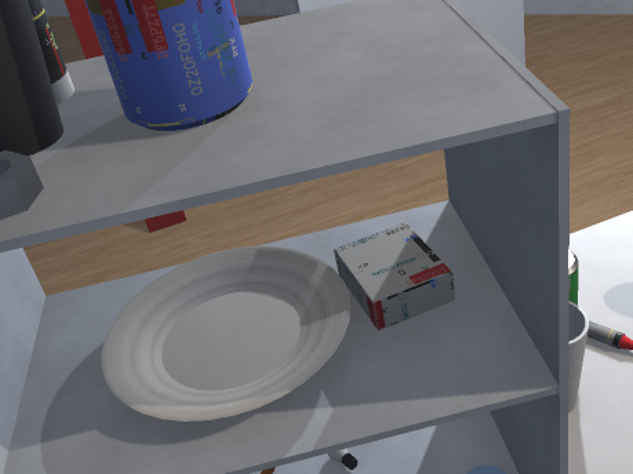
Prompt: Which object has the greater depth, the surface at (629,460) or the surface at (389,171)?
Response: the surface at (389,171)

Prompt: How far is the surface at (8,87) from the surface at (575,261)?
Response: roughly 53.7cm

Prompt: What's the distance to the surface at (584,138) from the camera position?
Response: roughly 243.9cm

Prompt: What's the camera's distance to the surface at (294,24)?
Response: roughly 57.6cm

